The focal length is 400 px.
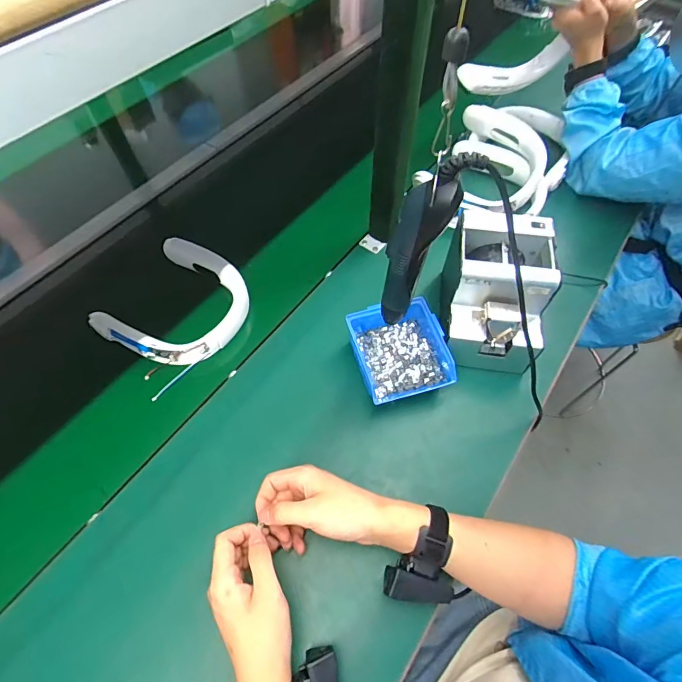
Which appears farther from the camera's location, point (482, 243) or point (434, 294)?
point (434, 294)

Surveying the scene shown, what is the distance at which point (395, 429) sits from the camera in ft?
1.882

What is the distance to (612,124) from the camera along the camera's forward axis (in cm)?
74.8

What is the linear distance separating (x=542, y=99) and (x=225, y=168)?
1.022m

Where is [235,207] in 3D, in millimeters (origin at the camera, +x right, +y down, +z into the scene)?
(-403, -510, 1538)

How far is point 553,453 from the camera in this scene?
145.5 centimetres

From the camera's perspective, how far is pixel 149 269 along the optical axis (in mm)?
1470

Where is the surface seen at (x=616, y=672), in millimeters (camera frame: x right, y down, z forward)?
(231, 278, 338)

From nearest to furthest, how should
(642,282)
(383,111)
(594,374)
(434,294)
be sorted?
(383,111), (434,294), (642,282), (594,374)

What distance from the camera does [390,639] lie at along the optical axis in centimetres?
44.8

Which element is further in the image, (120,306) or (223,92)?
(223,92)

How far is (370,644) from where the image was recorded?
44.6cm

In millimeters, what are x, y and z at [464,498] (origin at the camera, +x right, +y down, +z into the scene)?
(156, 199, 510)

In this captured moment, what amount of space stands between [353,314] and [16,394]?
1144 millimetres

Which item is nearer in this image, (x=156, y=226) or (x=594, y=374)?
(x=156, y=226)

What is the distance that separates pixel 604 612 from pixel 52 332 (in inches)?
57.99

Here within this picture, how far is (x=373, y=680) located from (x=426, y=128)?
967 mm

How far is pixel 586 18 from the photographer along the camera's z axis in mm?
671

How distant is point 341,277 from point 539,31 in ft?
4.109

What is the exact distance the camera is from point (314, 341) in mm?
644

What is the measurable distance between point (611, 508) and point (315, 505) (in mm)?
1455

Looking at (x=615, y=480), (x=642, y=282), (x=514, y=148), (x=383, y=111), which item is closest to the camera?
(x=383, y=111)

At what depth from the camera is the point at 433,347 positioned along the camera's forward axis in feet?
1.966
